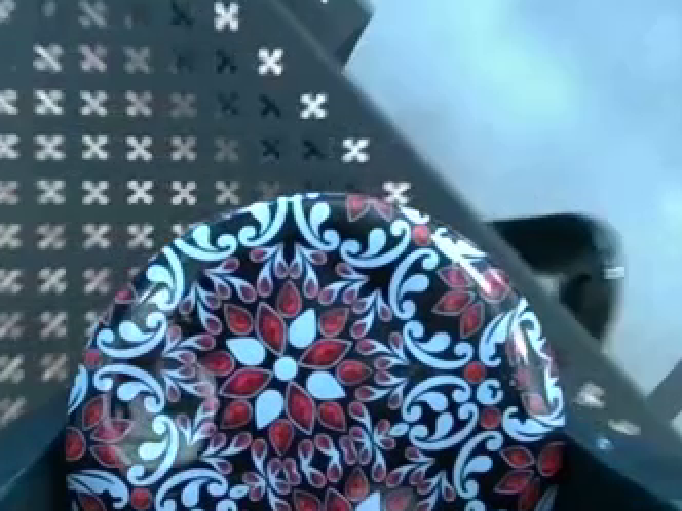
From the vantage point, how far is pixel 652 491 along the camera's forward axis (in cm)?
7.4

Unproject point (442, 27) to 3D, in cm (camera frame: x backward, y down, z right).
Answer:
(-118.3, -38.2, 16.5)

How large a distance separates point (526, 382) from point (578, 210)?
1.221 m

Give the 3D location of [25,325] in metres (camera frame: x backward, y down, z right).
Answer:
(-0.157, 0.017, -0.079)

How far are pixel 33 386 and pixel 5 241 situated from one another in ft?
0.122

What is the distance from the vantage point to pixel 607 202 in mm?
1249

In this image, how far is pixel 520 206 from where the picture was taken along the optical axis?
120.6 centimetres

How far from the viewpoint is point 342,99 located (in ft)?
0.587

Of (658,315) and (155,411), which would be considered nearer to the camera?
(155,411)

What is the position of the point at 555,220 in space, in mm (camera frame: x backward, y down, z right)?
(-341, -16, 102)

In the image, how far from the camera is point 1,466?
2.67 inches

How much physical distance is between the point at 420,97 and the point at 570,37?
293 mm

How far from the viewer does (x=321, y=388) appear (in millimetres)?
77

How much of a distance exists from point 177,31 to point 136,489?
0.128m

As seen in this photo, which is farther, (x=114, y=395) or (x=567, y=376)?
(x=567, y=376)

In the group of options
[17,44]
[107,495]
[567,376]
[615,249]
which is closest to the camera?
[107,495]

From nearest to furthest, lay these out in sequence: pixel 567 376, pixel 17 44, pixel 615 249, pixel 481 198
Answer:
pixel 17 44 → pixel 567 376 → pixel 615 249 → pixel 481 198

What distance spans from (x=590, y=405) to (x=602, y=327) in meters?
0.117

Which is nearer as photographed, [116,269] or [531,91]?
[116,269]

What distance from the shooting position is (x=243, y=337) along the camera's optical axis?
0.249ft

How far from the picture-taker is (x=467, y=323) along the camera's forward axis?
79 mm

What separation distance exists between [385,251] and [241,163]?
0.324 ft

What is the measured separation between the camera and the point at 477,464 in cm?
7.8
